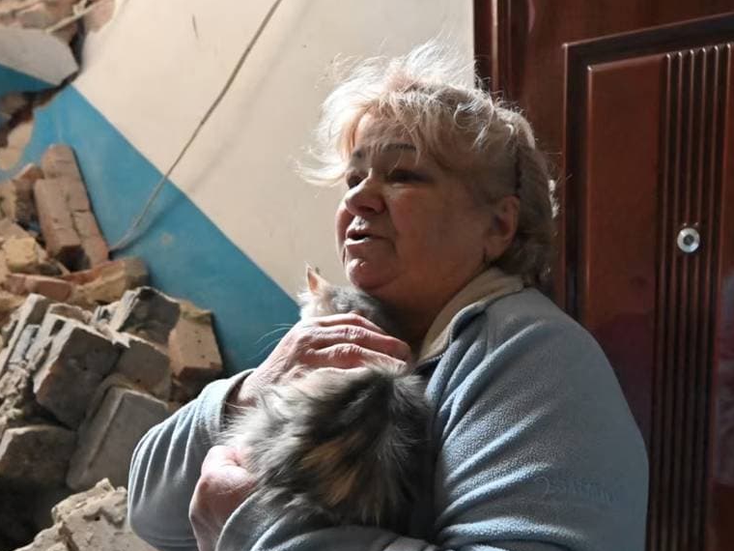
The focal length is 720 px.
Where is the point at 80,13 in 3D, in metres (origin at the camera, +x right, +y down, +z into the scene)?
(-1.09, -1.00, 3.33)

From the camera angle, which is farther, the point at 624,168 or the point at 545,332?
the point at 624,168

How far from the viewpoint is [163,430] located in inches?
42.4

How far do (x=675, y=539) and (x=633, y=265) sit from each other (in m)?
0.62

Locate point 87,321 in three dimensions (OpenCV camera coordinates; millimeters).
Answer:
(-876, 176, 2532)

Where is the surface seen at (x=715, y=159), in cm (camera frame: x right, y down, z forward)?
(71, -23, 140)

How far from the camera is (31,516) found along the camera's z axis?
2388 millimetres

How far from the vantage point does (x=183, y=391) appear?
8.37 ft

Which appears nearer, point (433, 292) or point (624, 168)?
point (433, 292)

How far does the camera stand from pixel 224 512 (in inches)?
31.0

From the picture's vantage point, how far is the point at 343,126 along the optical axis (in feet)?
3.62

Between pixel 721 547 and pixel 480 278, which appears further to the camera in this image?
pixel 721 547

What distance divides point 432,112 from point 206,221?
188 centimetres

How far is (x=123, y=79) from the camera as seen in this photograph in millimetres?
3146

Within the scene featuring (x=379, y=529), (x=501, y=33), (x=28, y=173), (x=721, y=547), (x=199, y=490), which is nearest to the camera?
(x=379, y=529)

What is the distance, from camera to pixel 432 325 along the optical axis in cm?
94

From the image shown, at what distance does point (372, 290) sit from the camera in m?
0.99

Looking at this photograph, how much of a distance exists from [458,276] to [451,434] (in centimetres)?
26

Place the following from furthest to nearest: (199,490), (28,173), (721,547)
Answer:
(28,173)
(721,547)
(199,490)

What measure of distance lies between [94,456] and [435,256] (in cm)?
172

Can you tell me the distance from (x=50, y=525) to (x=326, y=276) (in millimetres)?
1142

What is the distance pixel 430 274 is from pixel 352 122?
27 cm

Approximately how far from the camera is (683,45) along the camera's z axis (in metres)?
1.46
